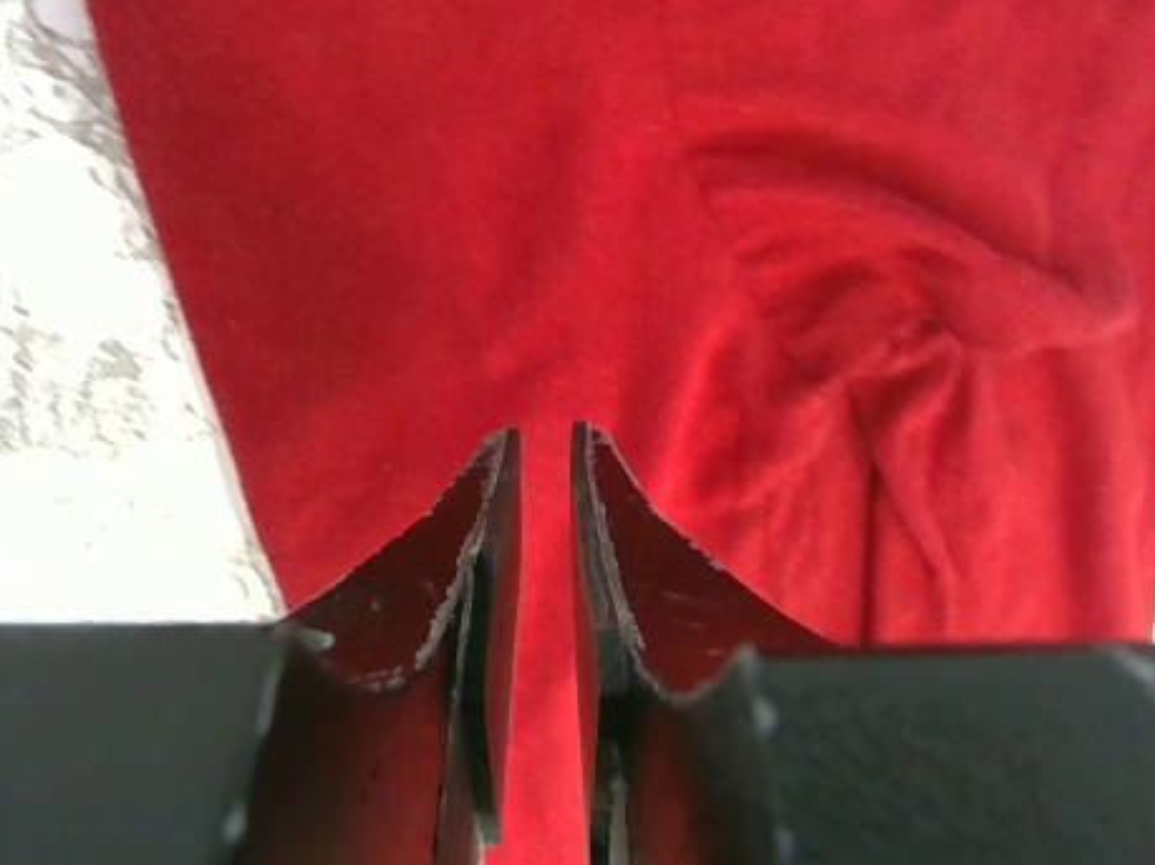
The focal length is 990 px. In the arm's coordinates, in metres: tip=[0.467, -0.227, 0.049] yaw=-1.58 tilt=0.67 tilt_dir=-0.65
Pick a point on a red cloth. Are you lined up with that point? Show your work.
Red cloth: pixel (742, 92)
Where the gripper would land if lowered straight down: (482, 389)
Gap right in the picture: about 0.049 m
Gap up in the picture: about 0.047 m
Picture right, in the arm's axes = (cos(yaw), sin(yaw)) = (cos(-1.58), sin(-1.58)) = (-0.009, -1.000)
Picture up, in the arm's axes = (-sin(yaw), cos(yaw)) = (1.000, -0.009)
Move = gap right * picture right + gap up * picture up = 0.049 * (-0.009, -1.000) + 0.047 * (1.000, -0.009) = (0.047, -0.049) m
New position = tip + move = (0.467, -0.227) + (0.047, -0.049) = (0.514, -0.276) m
Length of the move = sqrt(0.047^2 + (-0.049)^2) = 0.068 m
Lined up (within 0.02 m)? 0.068 >= 0.02, so no
